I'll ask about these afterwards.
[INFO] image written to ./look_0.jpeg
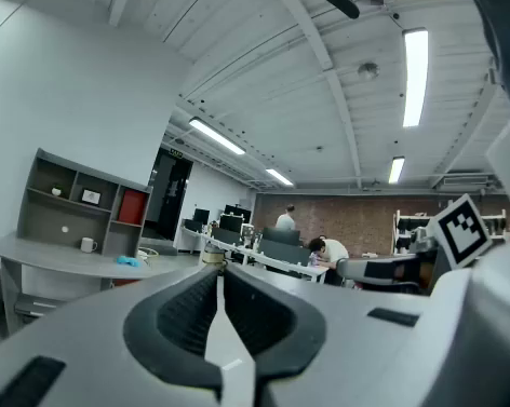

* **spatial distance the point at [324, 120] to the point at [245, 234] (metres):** 2.4
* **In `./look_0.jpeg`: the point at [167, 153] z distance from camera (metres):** 3.9
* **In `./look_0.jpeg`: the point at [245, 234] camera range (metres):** 3.0
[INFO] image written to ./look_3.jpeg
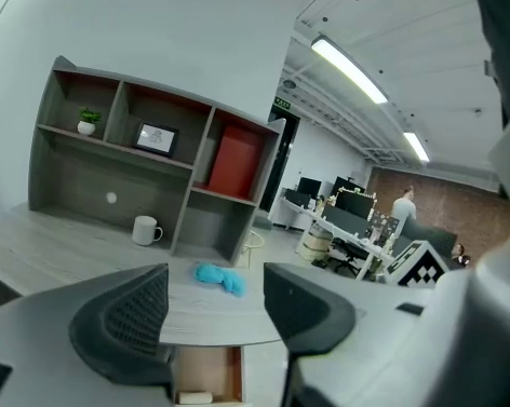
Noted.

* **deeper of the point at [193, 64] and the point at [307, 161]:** point at [307, 161]
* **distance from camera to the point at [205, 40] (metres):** 0.5
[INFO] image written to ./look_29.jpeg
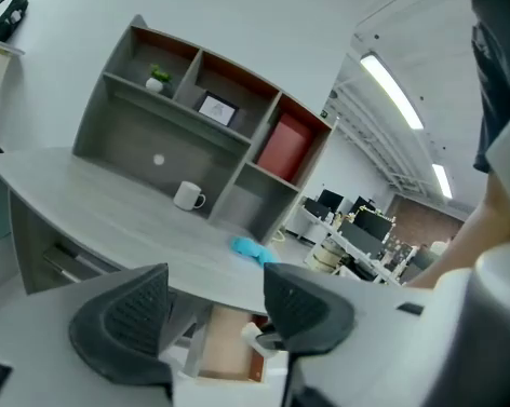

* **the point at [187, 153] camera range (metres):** 0.6
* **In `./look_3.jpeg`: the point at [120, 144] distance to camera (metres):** 0.4
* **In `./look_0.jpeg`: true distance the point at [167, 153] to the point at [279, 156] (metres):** 3.1
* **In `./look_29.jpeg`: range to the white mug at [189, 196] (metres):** 0.6
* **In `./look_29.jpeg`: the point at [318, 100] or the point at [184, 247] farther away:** point at [318, 100]
